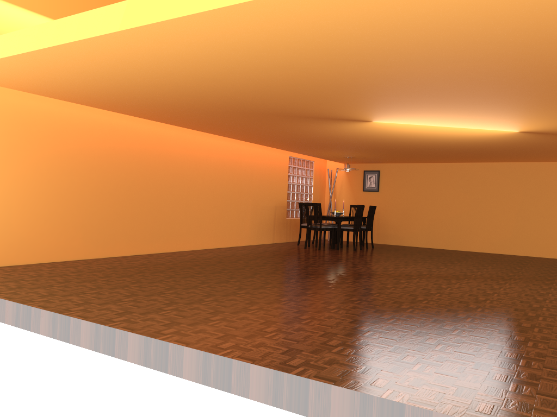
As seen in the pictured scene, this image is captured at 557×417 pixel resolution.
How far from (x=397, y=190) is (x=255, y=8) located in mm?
8139

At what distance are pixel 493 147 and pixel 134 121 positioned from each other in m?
5.05

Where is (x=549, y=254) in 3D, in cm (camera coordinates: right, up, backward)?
(482, -83, -859)

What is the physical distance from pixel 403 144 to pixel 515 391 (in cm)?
544

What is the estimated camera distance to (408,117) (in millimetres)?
4994

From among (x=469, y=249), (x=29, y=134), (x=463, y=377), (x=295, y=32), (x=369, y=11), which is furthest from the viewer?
(x=469, y=249)

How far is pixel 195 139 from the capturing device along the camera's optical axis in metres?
7.23

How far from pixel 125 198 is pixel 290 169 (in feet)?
13.7

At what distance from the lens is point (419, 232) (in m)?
9.81

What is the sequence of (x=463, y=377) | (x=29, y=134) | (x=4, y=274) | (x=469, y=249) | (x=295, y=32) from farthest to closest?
(x=469, y=249)
(x=29, y=134)
(x=4, y=274)
(x=295, y=32)
(x=463, y=377)

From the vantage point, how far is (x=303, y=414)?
2.10 metres

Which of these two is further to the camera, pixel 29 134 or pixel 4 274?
pixel 29 134

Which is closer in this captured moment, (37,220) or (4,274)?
(4,274)

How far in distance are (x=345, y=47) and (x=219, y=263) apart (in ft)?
11.8

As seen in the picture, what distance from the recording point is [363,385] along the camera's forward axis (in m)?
2.04

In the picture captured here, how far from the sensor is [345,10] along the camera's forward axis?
235 cm

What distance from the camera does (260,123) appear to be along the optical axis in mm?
5801

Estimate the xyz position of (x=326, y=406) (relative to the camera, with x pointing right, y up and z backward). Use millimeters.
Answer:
(202, -844, -2049)

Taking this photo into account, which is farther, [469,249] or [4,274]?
[469,249]

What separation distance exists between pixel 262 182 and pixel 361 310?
5495 millimetres

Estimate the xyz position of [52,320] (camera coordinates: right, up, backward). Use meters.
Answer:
(-1.44, -0.72, -3.08)

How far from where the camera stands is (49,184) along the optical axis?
5282mm

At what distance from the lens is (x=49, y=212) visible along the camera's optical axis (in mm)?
5294
